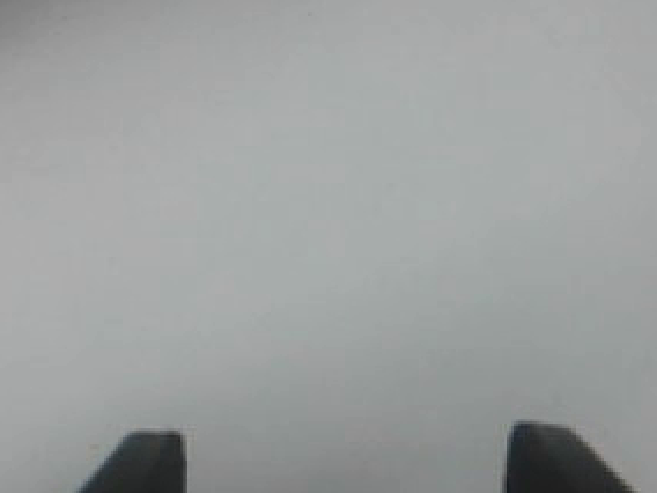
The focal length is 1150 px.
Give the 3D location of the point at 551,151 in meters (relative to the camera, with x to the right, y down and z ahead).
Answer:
(0.063, -0.027, 0.326)

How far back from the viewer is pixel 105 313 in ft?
0.928

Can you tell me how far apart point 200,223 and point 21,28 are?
0.063 m

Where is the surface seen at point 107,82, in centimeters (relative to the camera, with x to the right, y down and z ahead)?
(-5.4, -4.1, 28.5)

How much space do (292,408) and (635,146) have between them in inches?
4.99

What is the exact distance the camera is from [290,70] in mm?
300

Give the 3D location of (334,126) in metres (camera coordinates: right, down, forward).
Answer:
(0.002, -0.032, 0.304)

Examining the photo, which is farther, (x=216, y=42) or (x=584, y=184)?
(x=584, y=184)

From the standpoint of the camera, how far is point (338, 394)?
302 millimetres

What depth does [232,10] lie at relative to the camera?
0.295 meters

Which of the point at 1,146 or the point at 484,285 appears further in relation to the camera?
the point at 484,285

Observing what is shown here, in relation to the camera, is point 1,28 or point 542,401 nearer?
point 1,28

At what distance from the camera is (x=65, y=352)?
11.00 inches

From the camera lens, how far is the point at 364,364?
0.305 metres

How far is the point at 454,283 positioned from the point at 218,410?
0.240ft

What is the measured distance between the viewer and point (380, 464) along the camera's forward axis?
12.04 inches

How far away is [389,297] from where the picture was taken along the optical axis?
12.13 inches

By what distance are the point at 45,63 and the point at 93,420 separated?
0.285ft

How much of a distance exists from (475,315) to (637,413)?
5.9 centimetres

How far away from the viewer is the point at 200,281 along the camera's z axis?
0.954 ft

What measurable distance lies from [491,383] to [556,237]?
4.5 cm
